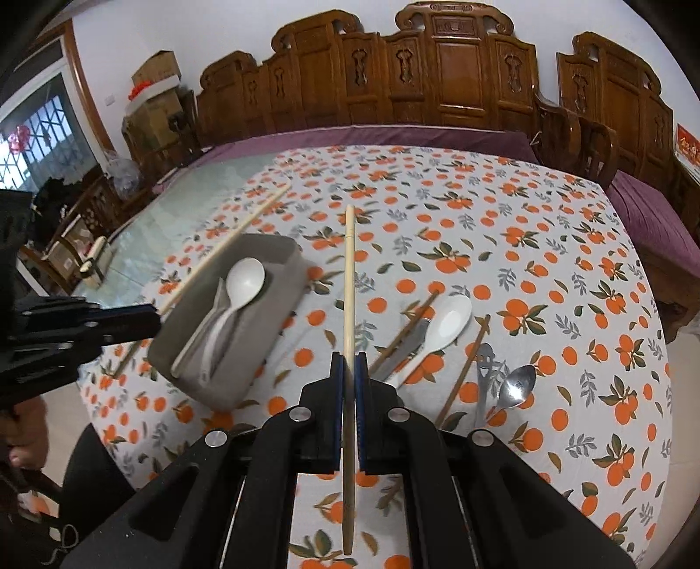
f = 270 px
When the surface at (x=554, y=336) and the surface at (x=479, y=224) are compared by camera distance, the farther is the surface at (x=479, y=224).
Comparing how far the surface at (x=311, y=321) and the surface at (x=339, y=491) are from the camera, the farther is the surface at (x=311, y=321).
The distance from the camera to the surface at (x=409, y=255) is 33.1 cm.
The picture puts the surface at (x=528, y=180) at a depth of 40.8 cm.
The z-distance from the camera to the surface at (x=254, y=444) is 6.4 cm.
Measured in 3D, the distance from the surface at (x=339, y=491) to the surface at (x=254, y=444) is 16.6 cm.
